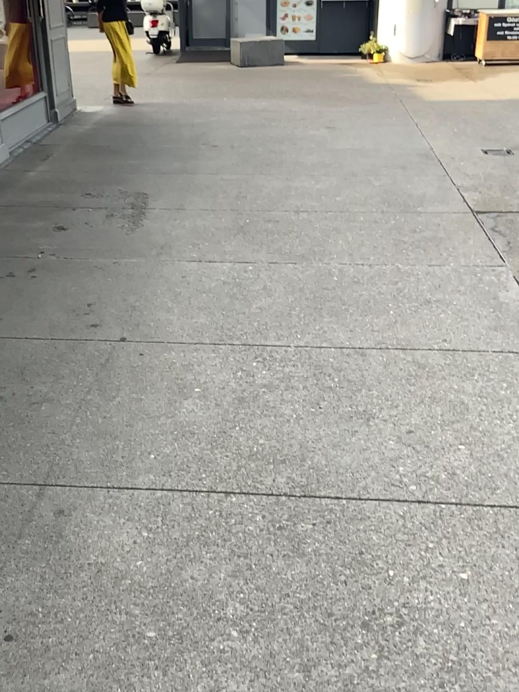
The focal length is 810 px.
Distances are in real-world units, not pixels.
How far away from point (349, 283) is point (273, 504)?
197 centimetres

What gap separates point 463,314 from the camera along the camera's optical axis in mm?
3820

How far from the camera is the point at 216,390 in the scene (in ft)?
10.2

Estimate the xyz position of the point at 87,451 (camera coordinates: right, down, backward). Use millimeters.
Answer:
(-581, 354, -2701)

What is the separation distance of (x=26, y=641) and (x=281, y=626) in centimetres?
62

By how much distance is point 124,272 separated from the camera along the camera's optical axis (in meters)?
4.33

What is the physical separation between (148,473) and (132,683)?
0.86m

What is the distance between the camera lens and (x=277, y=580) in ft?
6.99

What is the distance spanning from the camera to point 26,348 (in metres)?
3.46

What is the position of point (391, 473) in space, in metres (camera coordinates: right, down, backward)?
(0.42, 0.41, -2.59)

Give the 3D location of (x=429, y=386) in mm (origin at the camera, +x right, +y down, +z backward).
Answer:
(656, 156, -3145)

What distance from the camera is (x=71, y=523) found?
2.34 meters

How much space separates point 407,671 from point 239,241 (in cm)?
327

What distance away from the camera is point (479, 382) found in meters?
3.17

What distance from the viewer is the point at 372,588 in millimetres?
2104

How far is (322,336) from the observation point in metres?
3.58
